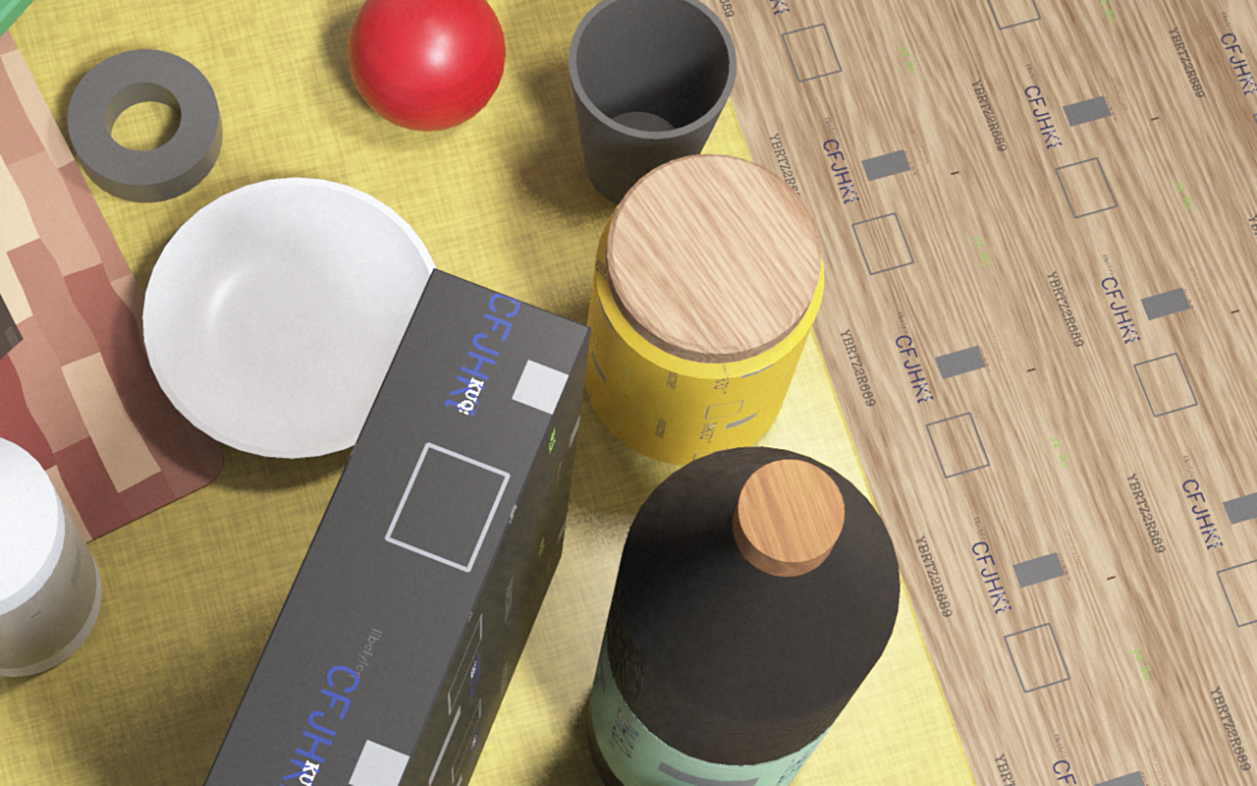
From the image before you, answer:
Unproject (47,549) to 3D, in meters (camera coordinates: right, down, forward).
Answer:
(-0.207, 0.056, 0.868)

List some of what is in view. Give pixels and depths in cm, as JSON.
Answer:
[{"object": "cup", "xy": [647, 85], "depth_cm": 104.0}]

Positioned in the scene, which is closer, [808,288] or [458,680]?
[458,680]

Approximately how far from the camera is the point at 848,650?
73.5 cm

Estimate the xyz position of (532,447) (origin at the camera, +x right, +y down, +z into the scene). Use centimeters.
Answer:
(-2.9, 1.6, 72.8)

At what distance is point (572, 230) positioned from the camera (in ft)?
3.423

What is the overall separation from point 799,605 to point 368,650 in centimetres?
12.6

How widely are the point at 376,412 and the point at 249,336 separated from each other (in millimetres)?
296

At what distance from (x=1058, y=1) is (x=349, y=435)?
4.376 feet

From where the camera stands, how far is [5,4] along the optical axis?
104.4 centimetres

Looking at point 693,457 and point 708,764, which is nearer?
point 708,764

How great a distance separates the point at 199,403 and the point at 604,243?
190mm

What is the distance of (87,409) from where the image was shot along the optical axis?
39.44 inches

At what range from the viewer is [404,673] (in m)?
0.704

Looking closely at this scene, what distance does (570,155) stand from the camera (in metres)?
1.055

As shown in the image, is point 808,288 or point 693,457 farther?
point 693,457

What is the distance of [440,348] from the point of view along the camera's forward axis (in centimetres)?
73.7

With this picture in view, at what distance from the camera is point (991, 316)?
2064 millimetres
